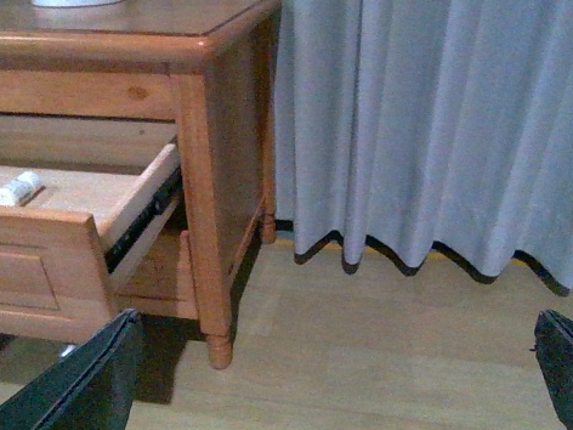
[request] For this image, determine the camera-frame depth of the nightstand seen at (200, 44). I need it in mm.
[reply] The distance from the camera to the nightstand seen at (200, 44) is 475 mm.
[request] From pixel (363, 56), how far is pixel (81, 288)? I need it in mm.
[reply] The segment joining pixel (363, 56) and pixel (81, 288) has a length of 580 mm.
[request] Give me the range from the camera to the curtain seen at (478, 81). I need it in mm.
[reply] The curtain seen at (478, 81) has a depth from the camera of 783 mm.
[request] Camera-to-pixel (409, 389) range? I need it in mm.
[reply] Along the camera's viewing axis, pixel (409, 389) is 733 mm out.
